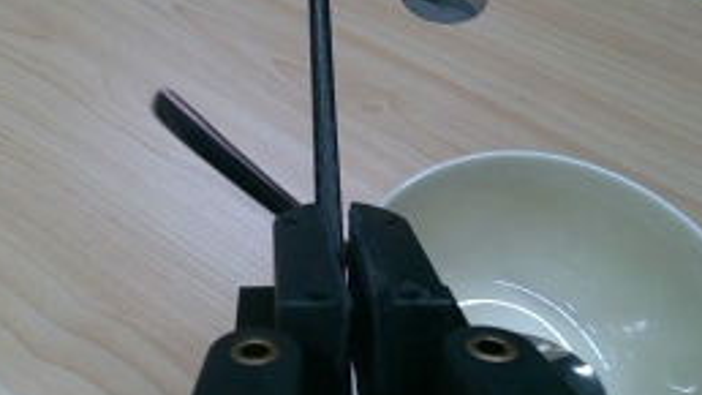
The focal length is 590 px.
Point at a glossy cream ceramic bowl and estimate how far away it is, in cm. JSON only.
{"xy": [594, 279], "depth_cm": 20.7}
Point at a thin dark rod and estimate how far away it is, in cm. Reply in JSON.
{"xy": [322, 47], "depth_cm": 12.6}
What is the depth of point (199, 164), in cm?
28.7
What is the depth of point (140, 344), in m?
0.241
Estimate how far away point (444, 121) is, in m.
0.296
